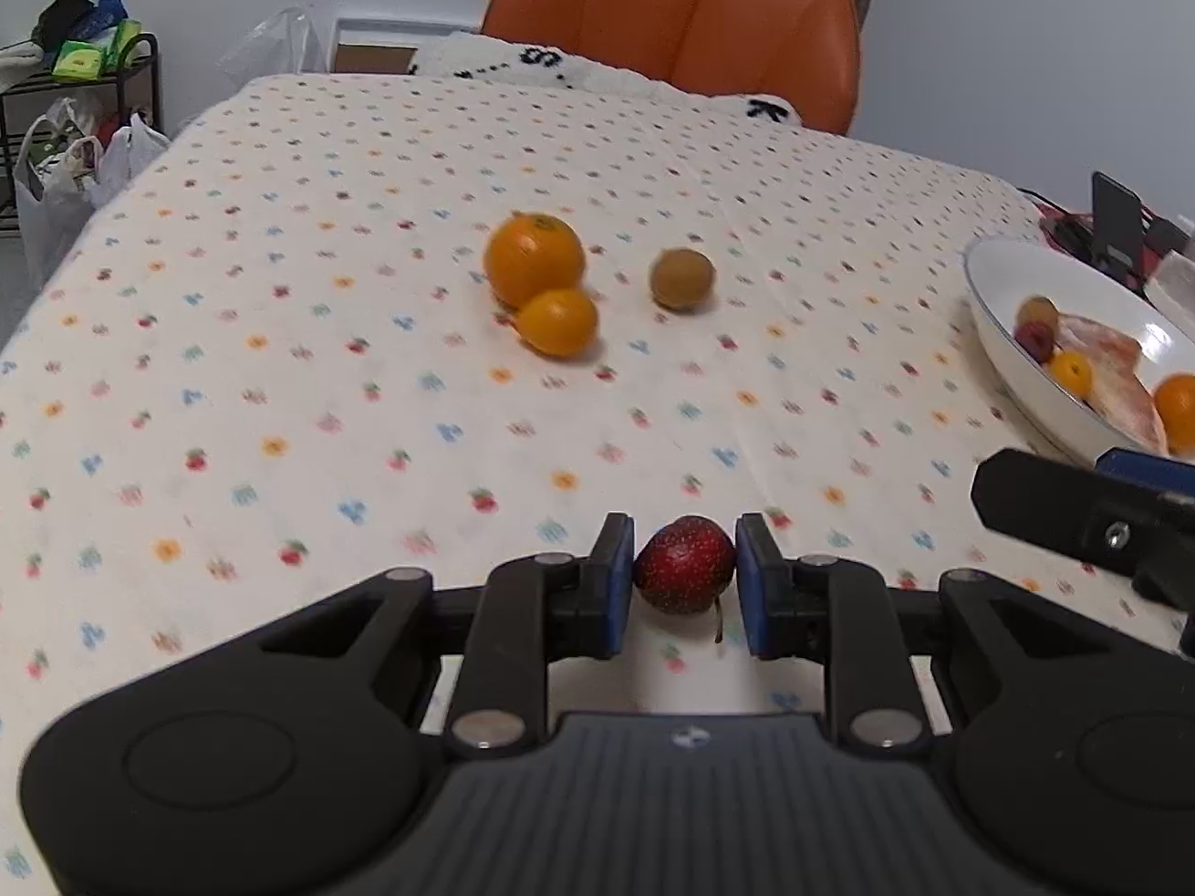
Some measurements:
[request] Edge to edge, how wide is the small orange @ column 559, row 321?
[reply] 2.7 cm.
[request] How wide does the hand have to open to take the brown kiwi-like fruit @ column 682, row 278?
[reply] 2.7 cm.
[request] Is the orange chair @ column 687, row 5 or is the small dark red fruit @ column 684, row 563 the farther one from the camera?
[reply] The orange chair.
